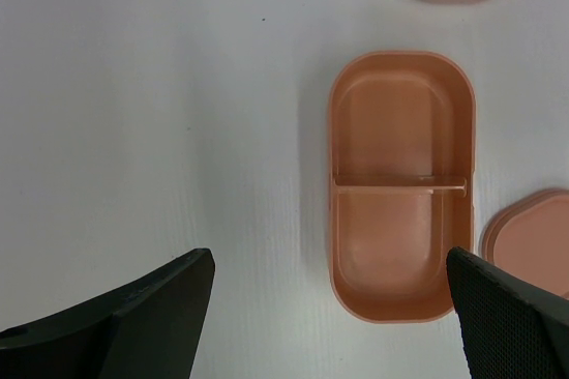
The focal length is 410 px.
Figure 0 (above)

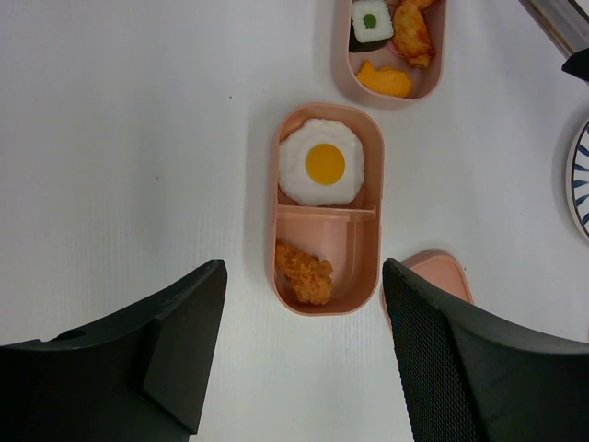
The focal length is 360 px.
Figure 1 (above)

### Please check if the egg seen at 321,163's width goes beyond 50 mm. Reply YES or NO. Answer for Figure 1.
YES

